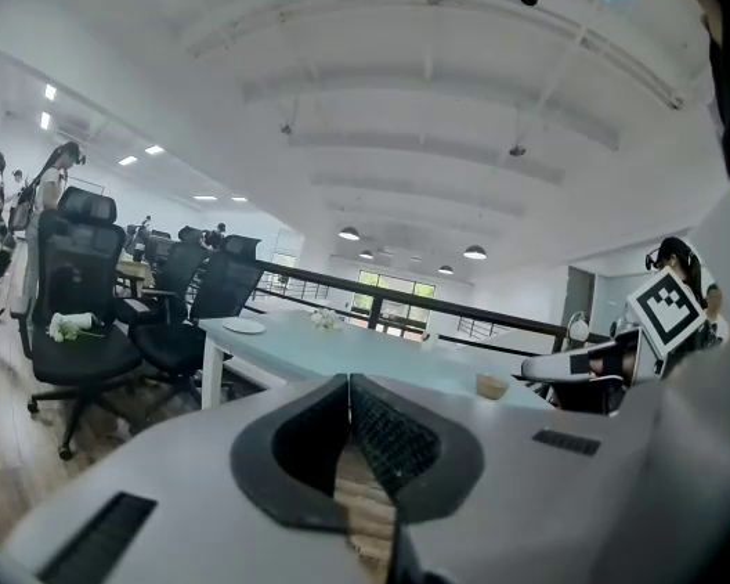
further back: the point at <328, 123> or the point at <382, 179>: The point at <382, 179>
distance between the point at <375, 123> and the point at <499, 125>: 6.3 feet
further back: the point at <375, 123> or the point at <499, 125>: The point at <375, 123>
the point at <250, 181> compared to the point at <293, 94>, nearer: The point at <293, 94>
the point at <333, 110> distance from viewpoint: 8.4 feet
Distance (the point at <333, 110>, the point at <293, 94>): 2.2 feet
